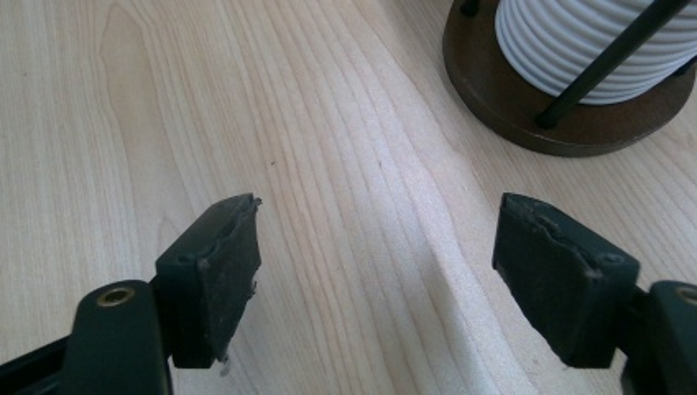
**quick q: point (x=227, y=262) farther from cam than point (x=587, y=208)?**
no

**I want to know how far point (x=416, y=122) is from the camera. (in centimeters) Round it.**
Close to 16 cm.

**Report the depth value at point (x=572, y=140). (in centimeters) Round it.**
About 14 cm.

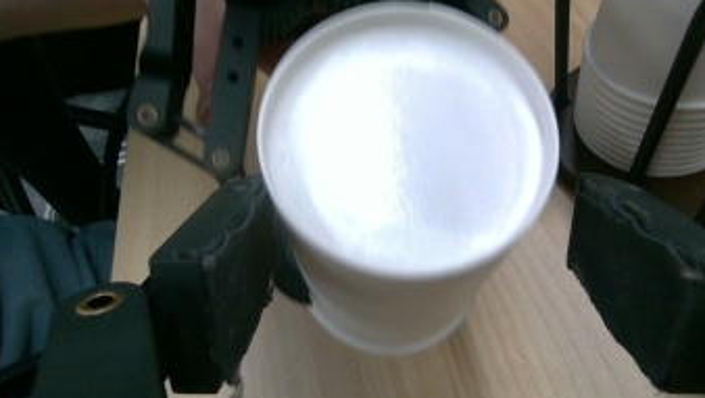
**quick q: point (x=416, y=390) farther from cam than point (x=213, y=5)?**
yes

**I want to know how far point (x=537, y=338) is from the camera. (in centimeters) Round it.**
Close to 20 cm.

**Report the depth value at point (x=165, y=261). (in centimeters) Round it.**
About 7 cm.

